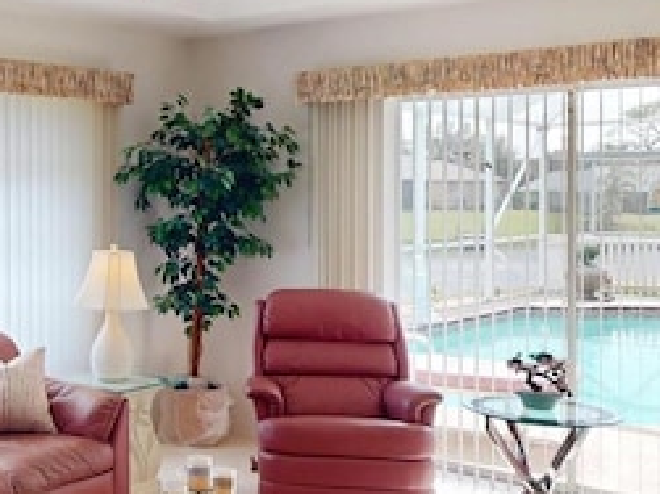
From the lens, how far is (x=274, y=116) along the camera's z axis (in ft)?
21.0

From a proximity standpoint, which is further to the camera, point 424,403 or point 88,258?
point 88,258

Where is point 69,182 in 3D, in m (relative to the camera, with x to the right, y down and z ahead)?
(-1.61, -0.40, 5.90)

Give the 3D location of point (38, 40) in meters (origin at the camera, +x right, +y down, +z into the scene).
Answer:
(-1.73, -1.22, 5.66)

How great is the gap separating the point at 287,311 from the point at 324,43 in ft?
5.90

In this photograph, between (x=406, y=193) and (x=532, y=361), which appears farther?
(x=406, y=193)

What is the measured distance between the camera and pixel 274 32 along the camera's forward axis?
6.38 meters

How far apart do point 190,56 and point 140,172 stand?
4.01 ft

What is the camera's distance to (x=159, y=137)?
6.04 meters

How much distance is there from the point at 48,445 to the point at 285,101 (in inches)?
115

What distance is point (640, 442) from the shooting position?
18.0 ft

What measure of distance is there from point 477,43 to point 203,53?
204 centimetres

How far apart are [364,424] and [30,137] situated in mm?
2594

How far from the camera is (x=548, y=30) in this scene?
537 cm

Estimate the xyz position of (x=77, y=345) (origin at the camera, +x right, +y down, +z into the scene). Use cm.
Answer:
(-159, 62, 599)

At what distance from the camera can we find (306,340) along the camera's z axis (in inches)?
211

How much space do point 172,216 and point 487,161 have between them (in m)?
2.12

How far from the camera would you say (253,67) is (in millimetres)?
6501

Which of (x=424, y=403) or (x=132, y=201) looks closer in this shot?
(x=424, y=403)

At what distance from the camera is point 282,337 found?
5368 mm

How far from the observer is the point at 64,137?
19.2 feet
